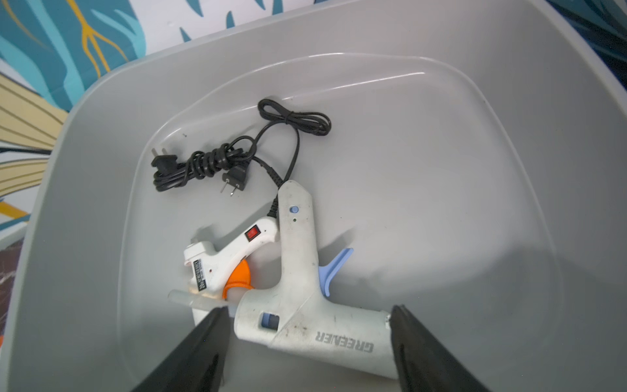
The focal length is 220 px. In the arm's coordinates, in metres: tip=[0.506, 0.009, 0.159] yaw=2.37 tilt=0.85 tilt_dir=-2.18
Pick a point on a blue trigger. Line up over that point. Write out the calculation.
Blue trigger: pixel (326, 275)
Spot straight below the gripper: (329, 301)
Offset right in the image ≈ -0.002 m
Offset up in the image ≈ 0.021 m
Image right, in the arm's axes = (cos(yaw), sin(yaw)) = (cos(2.37), sin(2.37)) = (-0.717, 0.697)
Image up, in the arm's axes = (-sin(yaw), cos(yaw)) = (-0.697, -0.717)
Move = offset right × image right + offset up × image up = -0.002 × (-0.717, 0.697) + 0.021 × (-0.697, -0.717) = (-0.013, -0.016) m
Goal = tip + move = (0.506, 0.009) + (-0.013, -0.016) = (0.493, -0.007) m
Distance to move = √((-0.013)² + (-0.016)²) = 0.021 m
Lined up already (within 0.02 m)? 0.021 ≥ 0.02, so no
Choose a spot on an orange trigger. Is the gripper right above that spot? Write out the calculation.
Orange trigger: pixel (240, 274)
Spot straight below the gripper: (329, 301)
Offset right in the image ≈ -0.092 m
Offset up in the image ≈ 0.020 m
Image right, in the arm's axes = (cos(yaw), sin(yaw)) = (cos(2.37), sin(2.37)) = (-0.717, 0.697)
Image up, in the arm's axes = (-sin(yaw), cos(yaw)) = (-0.697, -0.717)
Move = offset right × image right + offset up × image up = -0.092 × (-0.717, 0.697) + 0.020 × (-0.697, -0.717) = (0.052, -0.078) m
Goal = tip + move = (0.506, 0.009) + (0.052, -0.078) = (0.558, -0.069) m
Distance to move = √(0.052² + (-0.078)²) = 0.094 m
Lined up (within 0.02 m)? 0.094 ≥ 0.02, so no
